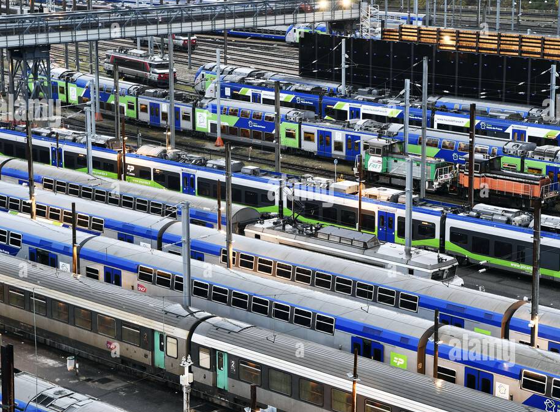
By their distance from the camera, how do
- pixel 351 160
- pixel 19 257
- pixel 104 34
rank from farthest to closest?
pixel 104 34, pixel 351 160, pixel 19 257

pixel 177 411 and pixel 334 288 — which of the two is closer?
pixel 177 411

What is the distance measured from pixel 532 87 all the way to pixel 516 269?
3248 cm

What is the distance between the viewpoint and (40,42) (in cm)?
6791

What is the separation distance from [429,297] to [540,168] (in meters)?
22.0

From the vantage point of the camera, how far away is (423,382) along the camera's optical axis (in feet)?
82.3

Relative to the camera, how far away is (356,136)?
59.0 metres

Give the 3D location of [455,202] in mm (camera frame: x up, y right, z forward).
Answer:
(175, 9038, 52930)

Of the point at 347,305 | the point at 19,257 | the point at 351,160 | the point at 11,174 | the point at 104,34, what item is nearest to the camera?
the point at 347,305

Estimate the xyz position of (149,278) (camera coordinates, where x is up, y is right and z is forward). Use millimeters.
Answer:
(-2520, -4506, 35661)

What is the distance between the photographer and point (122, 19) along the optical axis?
249 feet

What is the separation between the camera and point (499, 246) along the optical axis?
4150 cm

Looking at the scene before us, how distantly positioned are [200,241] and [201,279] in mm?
4851

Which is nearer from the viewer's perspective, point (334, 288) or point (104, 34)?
point (334, 288)

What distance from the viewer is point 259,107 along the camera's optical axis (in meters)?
63.7

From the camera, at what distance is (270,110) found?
6289cm

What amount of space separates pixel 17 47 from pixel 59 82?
879 cm

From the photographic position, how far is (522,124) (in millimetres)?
58582

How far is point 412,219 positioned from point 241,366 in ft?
55.1

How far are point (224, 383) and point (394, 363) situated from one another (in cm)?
484

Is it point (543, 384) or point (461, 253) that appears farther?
point (461, 253)

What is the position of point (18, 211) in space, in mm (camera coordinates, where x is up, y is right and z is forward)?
(-232, -11500, 45553)

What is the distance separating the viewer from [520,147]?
174 feet
